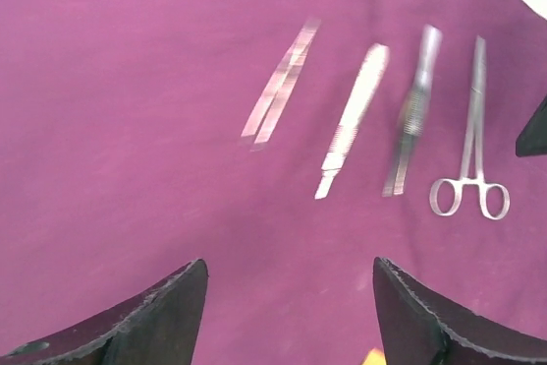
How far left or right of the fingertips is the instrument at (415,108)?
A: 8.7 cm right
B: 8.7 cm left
A: 8.7 cm right
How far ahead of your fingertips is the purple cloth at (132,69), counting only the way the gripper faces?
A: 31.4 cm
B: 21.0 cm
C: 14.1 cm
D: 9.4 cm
C: 14.1 cm
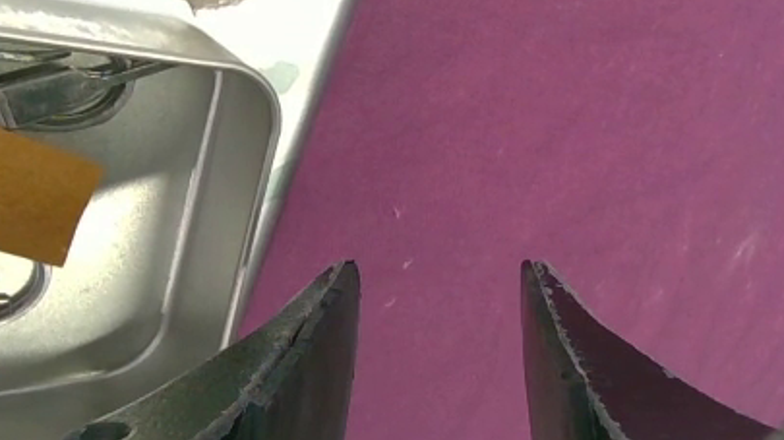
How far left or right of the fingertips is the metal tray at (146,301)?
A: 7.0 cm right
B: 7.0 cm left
B: 7.0 cm left
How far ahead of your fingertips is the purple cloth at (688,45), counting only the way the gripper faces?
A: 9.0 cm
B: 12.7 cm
B: 12.7 cm
